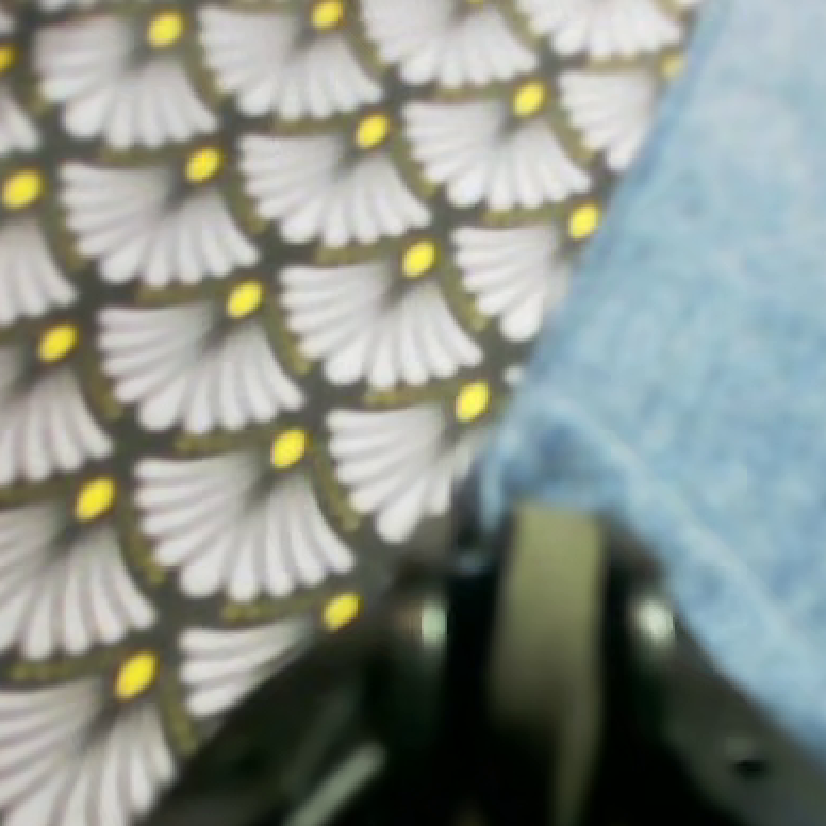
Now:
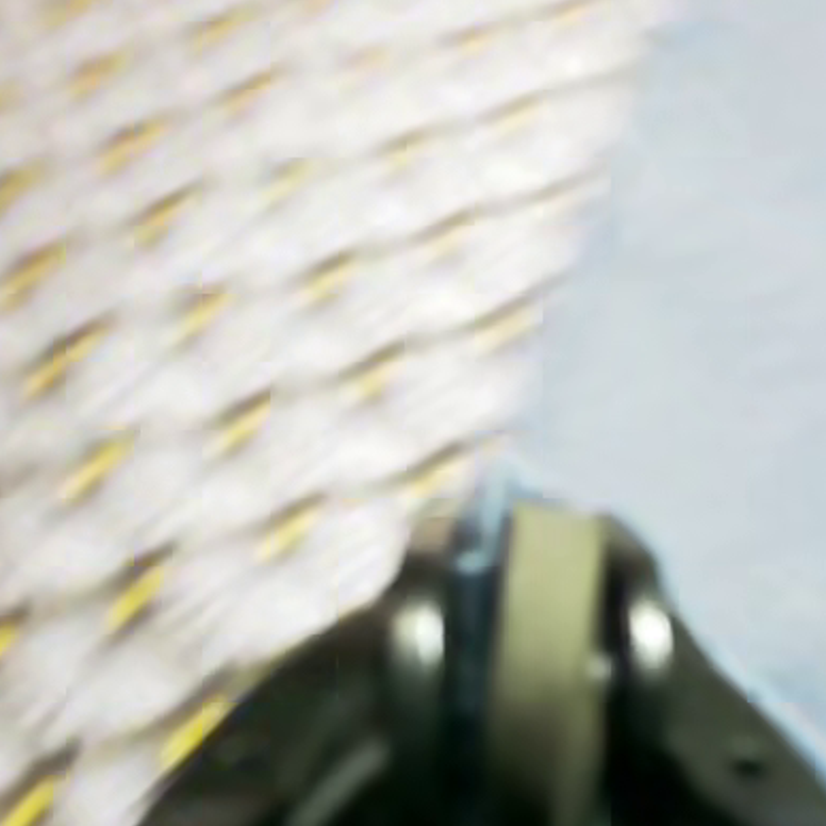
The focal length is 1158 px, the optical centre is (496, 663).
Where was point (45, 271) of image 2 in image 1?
out of view
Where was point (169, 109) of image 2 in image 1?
out of view
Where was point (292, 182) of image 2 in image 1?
out of view
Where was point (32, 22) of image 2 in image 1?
out of view
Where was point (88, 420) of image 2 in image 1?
out of view
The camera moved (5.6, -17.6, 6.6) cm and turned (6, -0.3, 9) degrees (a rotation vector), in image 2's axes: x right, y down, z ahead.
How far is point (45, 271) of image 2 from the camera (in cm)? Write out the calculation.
Same point in image 1: out of view, so can't triangulate
Estimated depth ≈ 23.9 cm
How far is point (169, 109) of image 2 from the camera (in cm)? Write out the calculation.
Same point in image 1: out of view, so can't triangulate
Estimated depth ≈ 26.2 cm
